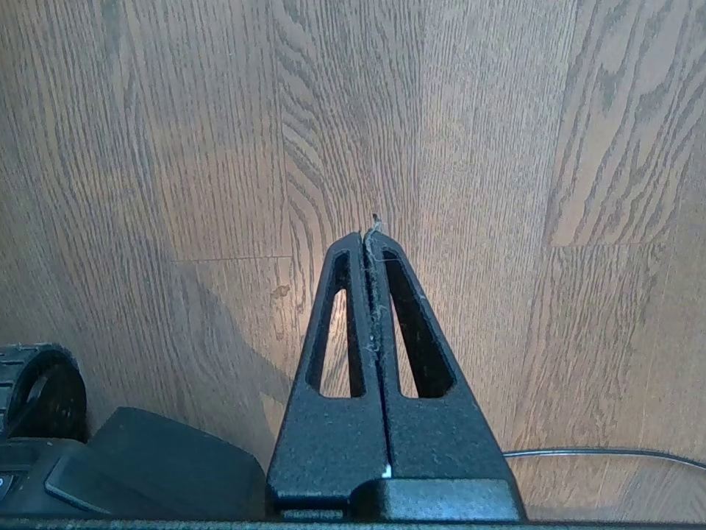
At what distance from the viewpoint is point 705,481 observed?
2.046ft

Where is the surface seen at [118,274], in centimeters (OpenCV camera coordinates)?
(-24.9, 1.0, 48.3)

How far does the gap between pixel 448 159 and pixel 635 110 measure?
168 millimetres

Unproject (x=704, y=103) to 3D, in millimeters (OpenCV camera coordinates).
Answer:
(311, -143, 438)

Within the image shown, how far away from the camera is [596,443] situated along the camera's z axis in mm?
586

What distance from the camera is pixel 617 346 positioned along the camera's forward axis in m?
0.53

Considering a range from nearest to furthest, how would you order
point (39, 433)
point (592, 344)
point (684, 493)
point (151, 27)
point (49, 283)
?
point (151, 27) → point (39, 433) → point (49, 283) → point (592, 344) → point (684, 493)

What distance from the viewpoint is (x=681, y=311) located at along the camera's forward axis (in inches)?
20.56

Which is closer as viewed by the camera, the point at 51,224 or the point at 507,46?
the point at 507,46

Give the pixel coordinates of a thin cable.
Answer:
(625, 453)

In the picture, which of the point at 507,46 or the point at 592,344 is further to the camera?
the point at 592,344

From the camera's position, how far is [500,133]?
1.436 ft

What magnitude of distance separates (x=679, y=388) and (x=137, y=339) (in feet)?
2.04

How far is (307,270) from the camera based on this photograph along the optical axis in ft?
1.60

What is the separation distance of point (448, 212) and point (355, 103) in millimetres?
136

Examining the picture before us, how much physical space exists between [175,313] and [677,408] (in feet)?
1.94

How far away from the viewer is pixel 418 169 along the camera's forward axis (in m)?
0.45

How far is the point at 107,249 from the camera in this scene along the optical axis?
0.47m
